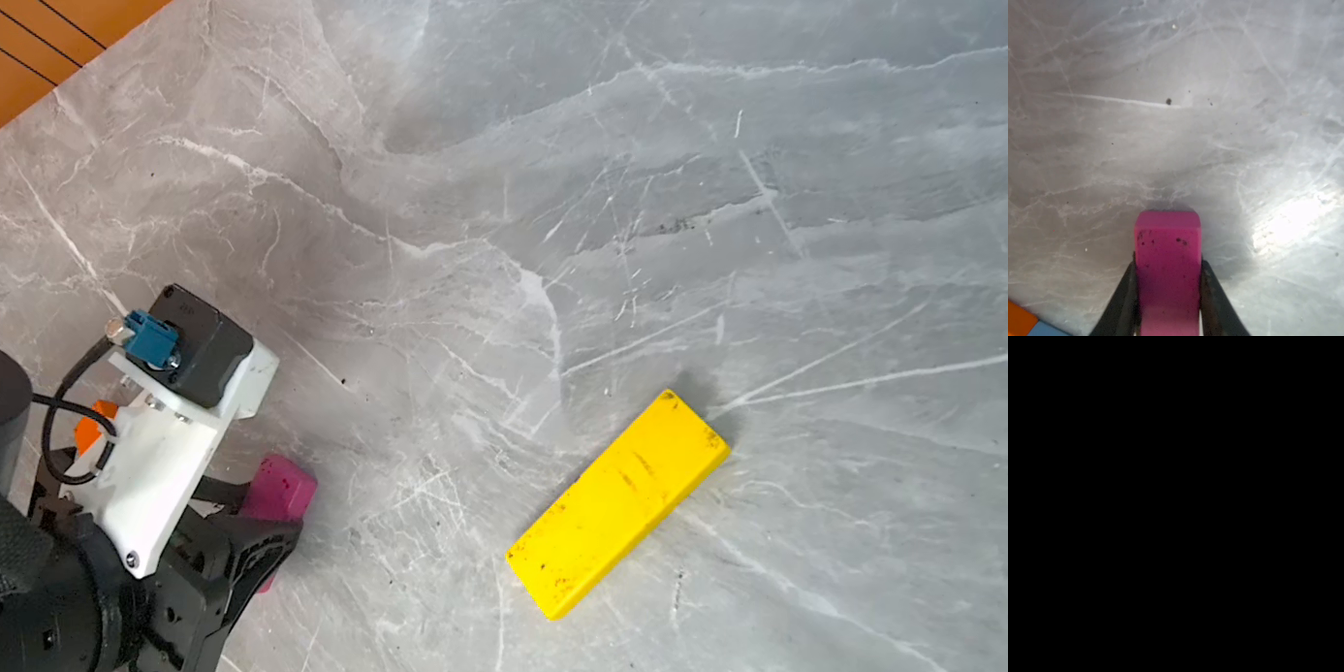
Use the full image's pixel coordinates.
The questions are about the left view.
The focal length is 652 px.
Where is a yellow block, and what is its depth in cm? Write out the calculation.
Location: (617, 505)
Edge pixels: (529, 591), (702, 418)
Span in pixels = sqrt((702 - 529)^2 + (591 - 418)^2) = 245 px
Actual span ≈ 9.0 cm
Depth = focal length * actual span / span in pixels = 652 * 9.0 / 245 = 24.0 cm
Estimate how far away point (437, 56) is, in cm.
36.9
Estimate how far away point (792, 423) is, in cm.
23.6
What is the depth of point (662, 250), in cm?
27.5
